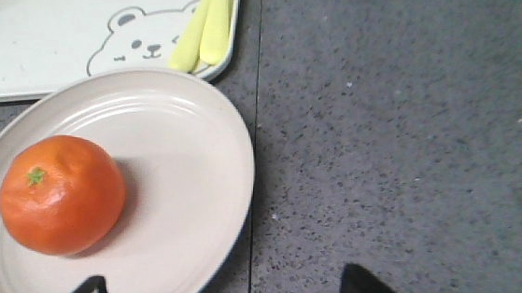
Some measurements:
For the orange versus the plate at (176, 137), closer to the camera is the orange.
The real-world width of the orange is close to 0.069 m.
